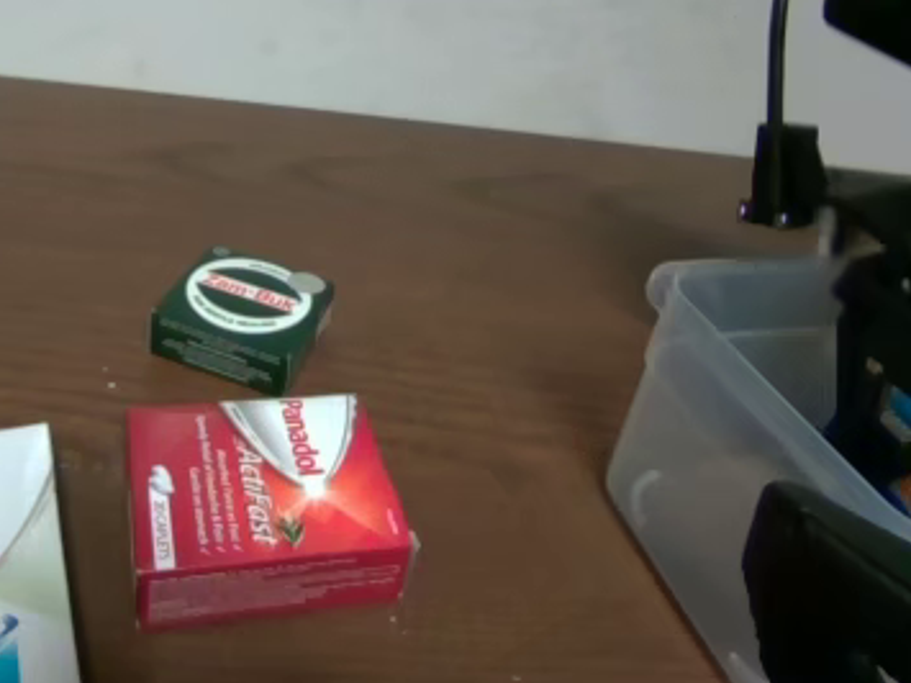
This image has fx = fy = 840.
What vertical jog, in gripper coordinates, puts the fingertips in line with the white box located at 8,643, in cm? The gripper's vertical error to the white box located at 8,643, expressed in its own frame, is 12.2 centimeters down.
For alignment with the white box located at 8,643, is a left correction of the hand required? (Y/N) Y
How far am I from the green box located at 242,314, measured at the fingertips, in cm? About 26.8 centimeters from the green box located at 242,314.
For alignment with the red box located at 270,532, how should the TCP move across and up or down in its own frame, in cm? Aligning the claw with the red box located at 270,532 in gripper coordinates takes 1.9 centimeters to the left and 12.6 centimeters down.
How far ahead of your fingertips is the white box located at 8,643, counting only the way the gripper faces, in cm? About 8.0 centimeters.
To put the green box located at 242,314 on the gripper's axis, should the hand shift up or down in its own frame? In the end effector's frame, the vertical direction toward the green box located at 242,314 is down.
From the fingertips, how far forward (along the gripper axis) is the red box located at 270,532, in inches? 4.8 inches or so.
